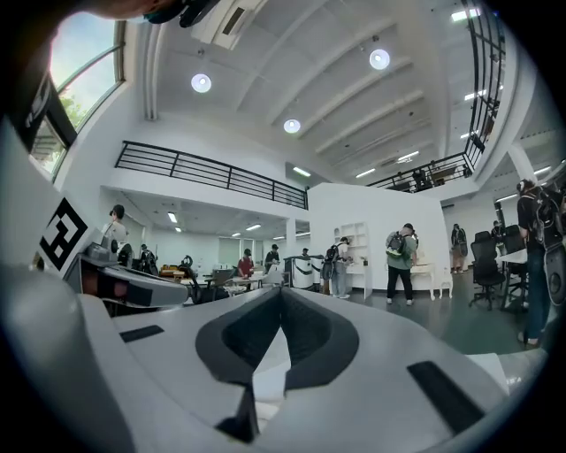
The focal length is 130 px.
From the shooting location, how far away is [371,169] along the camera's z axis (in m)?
5.75

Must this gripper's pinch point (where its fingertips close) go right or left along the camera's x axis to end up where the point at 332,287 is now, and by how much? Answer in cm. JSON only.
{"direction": "right", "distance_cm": 118.6}

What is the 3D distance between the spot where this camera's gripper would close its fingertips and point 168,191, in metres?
3.28

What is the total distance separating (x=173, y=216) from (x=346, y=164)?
7512mm

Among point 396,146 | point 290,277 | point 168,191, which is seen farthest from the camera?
point 396,146

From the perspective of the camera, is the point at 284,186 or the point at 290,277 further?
the point at 284,186

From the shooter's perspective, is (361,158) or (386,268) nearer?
(386,268)

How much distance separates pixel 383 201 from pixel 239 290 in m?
3.63

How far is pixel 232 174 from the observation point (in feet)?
11.11

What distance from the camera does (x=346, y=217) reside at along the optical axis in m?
3.48

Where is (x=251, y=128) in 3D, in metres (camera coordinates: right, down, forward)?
(-1.093, -3.204, 3.911)

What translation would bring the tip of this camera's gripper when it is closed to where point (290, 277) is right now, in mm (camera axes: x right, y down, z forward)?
(173, 1305, 3092)

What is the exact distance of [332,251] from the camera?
119.18 inches

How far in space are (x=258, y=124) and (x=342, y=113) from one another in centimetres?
304.8

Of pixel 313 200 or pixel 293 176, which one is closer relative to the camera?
pixel 313 200

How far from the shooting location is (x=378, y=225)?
278.5cm

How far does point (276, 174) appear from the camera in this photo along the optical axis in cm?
437.4

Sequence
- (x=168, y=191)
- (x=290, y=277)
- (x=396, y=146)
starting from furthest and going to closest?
(x=396, y=146) > (x=290, y=277) > (x=168, y=191)

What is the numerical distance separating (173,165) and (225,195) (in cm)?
144.9

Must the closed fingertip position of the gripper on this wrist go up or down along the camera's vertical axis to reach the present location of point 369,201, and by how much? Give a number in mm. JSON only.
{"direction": "up", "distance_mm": 610}

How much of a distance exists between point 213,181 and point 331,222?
135.19 inches

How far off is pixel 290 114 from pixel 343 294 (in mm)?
5744

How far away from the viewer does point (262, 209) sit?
140.27 inches

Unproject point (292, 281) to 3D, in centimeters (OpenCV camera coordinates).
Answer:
(20.9, 145.8, 315.3)

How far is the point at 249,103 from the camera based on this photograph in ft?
11.43

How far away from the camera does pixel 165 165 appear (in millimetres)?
2337

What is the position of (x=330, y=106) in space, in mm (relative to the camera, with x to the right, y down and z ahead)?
(1538, -3866, 3457)
